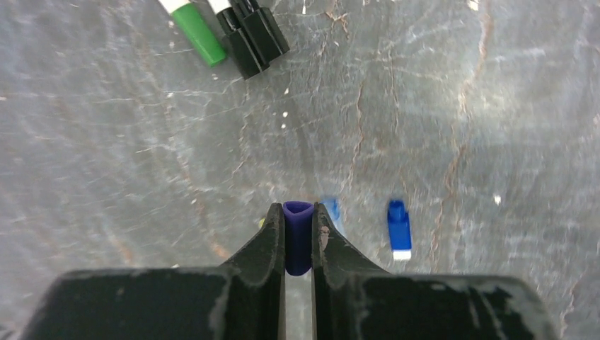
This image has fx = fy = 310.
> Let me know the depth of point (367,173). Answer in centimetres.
The camera is 18.5cm from point (367,173).
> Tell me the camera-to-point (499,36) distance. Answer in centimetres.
That's 13.6cm.
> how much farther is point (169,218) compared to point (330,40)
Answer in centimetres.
9.0cm behind.
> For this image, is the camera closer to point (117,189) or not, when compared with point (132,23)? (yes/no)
no
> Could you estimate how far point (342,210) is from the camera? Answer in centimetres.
Roughly 20.2cm from the viewpoint.
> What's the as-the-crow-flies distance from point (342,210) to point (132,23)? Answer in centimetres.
About 16.4cm, straight-line.
